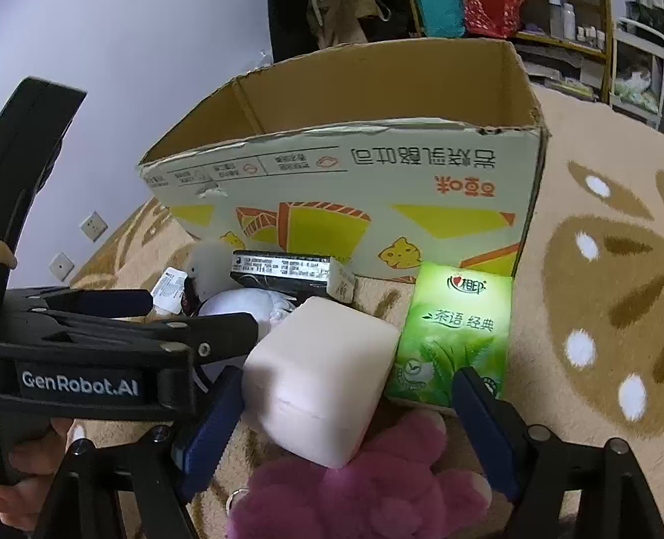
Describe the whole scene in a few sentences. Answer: A black gripper labelled GenRobot.AI reaches over a tan, patterned fuzzy cloth holding a pale rounded cube, a pink plush toy, a green packet and a few other small items. An open cardboard box with yellow drawings and upside-down Chinese text sits behind them. A pale wall with outlets is on the left, and cluttered shelves are at the top right.
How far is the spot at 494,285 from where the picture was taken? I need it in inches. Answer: ~5.4 inches
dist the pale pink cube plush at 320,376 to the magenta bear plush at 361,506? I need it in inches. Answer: ~2.1 inches
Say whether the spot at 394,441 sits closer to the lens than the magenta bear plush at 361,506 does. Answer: nope
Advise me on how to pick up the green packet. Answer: Grip it gently by its sides.
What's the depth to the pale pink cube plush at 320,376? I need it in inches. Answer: ~4.0 inches
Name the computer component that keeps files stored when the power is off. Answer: The storage drive, such as an SSD.
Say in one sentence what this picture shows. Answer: A black gripper is poised over several small objects, including a soft pink toy and a green packet, in front of an open cardboard box on a tan fuzzy cloth.
